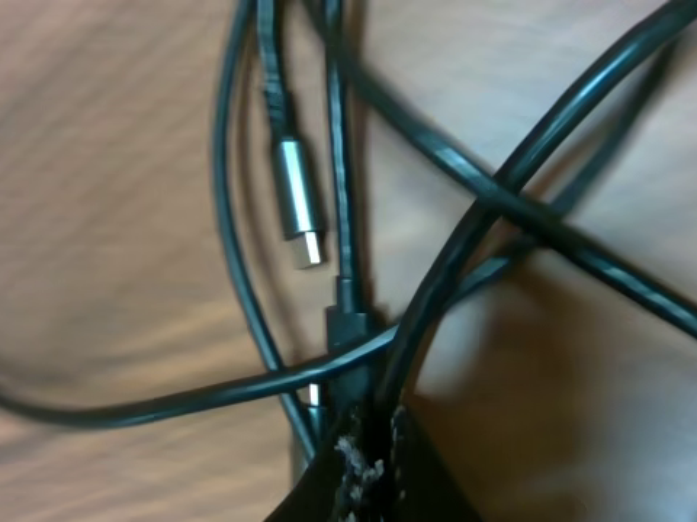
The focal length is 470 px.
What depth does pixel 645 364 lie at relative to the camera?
0.086 meters

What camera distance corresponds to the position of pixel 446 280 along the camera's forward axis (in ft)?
0.301

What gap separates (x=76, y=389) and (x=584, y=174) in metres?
0.141

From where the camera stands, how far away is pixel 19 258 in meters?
0.146

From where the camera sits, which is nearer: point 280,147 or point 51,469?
point 280,147

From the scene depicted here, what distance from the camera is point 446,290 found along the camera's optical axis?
9.3cm

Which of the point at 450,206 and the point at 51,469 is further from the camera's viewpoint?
the point at 51,469

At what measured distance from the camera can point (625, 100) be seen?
0.289 feet

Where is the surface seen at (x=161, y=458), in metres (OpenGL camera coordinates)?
(-0.048, -0.051, -0.126)

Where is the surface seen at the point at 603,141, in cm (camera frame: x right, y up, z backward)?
(5.1, 2.4, -8.9)

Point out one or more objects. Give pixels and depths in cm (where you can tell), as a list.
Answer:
- silver plug (296, 189): 10.9 cm
- cable strand (356, 326)

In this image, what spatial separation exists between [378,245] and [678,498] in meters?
0.077

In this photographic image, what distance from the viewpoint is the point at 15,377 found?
0.476 ft

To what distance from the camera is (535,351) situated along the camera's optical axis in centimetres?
9.3

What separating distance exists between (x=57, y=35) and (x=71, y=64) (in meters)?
0.011

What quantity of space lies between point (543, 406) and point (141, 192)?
0.112 m

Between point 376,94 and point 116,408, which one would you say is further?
point 116,408

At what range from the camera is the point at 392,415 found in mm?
93
